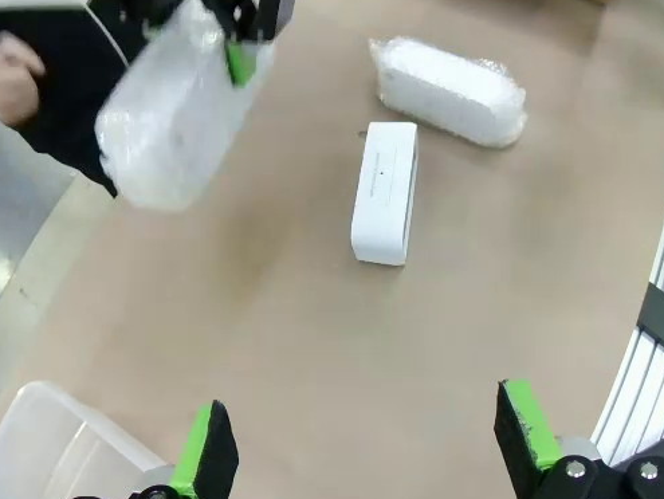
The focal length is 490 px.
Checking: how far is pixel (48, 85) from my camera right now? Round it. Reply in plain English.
In camera coordinates, pixel (48, 85) has a depth of 22 in.
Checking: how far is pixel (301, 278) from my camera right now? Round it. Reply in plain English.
In camera coordinates, pixel (301, 278) has a depth of 19 in.
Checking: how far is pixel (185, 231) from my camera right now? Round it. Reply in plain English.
In camera coordinates, pixel (185, 231) has a depth of 21 in.
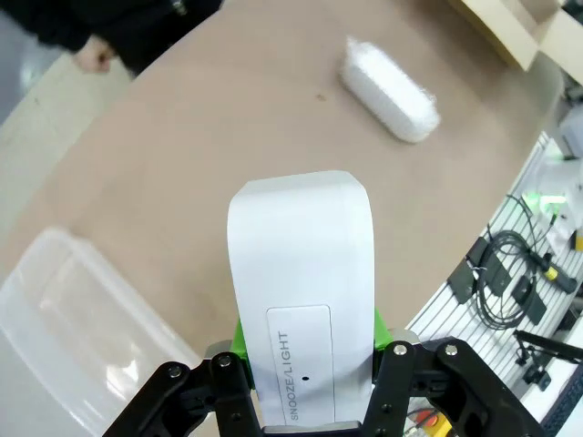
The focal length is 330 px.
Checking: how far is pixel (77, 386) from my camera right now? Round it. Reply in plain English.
In camera coordinates, pixel (77, 386) has a depth of 15 in.
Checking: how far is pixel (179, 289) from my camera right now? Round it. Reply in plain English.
In camera coordinates, pixel (179, 289) has a depth of 18 in.
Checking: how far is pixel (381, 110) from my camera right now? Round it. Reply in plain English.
In camera coordinates, pixel (381, 110) has a depth of 19 in.
